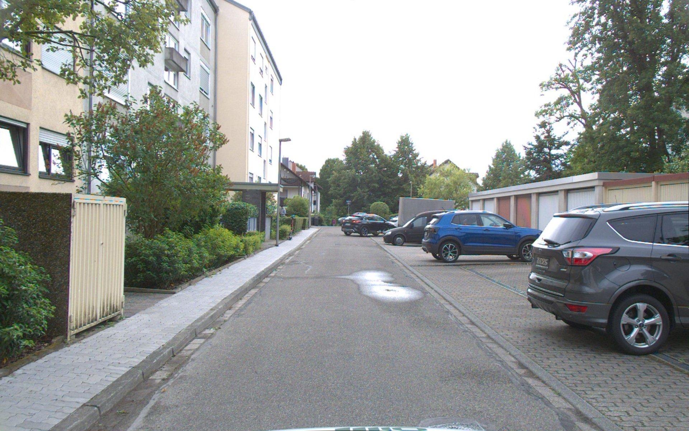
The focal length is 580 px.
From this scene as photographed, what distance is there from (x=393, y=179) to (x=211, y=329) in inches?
2535

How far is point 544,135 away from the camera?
132 ft

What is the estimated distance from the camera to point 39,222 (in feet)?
20.4

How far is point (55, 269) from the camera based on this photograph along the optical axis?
6.22 metres

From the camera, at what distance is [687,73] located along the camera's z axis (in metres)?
32.3

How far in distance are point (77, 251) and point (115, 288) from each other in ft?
3.80

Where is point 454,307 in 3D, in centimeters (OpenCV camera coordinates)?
(178, 154, 987)

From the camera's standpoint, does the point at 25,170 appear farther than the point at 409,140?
No

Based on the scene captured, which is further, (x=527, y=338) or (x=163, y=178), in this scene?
(x=163, y=178)

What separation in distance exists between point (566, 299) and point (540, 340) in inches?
25.2

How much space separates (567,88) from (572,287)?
40.7 m

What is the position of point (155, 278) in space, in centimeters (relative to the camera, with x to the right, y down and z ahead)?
(-343, 111, 1022)

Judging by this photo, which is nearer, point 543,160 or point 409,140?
point 543,160

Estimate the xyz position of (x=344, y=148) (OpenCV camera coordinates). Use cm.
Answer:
(-74, -759, 7221)

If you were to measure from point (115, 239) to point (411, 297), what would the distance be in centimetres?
544

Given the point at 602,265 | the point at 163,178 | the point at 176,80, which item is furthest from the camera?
the point at 176,80

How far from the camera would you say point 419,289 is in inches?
466

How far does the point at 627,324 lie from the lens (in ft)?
21.7

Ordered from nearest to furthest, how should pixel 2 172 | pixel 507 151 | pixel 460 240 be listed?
pixel 2 172 < pixel 460 240 < pixel 507 151

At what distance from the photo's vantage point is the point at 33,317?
5404 millimetres

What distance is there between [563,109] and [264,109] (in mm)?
22015

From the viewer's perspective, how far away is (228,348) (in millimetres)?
6739

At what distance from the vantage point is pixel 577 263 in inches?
270
